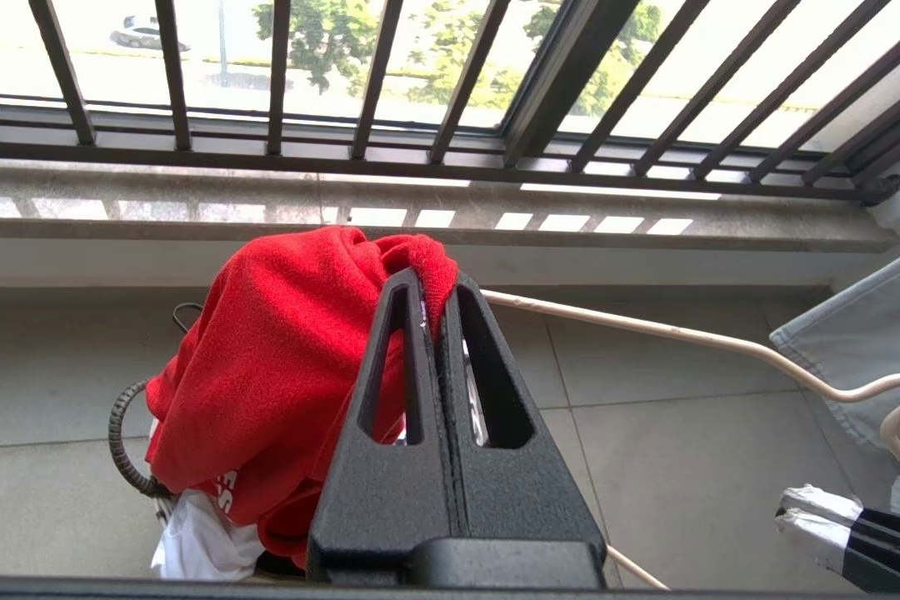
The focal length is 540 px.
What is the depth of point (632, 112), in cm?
89.0
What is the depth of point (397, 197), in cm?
88.2
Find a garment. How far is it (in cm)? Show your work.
Location: (210, 548)
Edge pixels: (165, 529), (254, 565)
Span in pixels = sqrt((254 - 165)**2 + (565 - 529)**2) = 96 px
Real span ~ 9.7 cm
Distance = focal length * real span / span in pixels = 540 * 9.7 / 96 = 54.6 cm
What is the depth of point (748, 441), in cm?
111.0
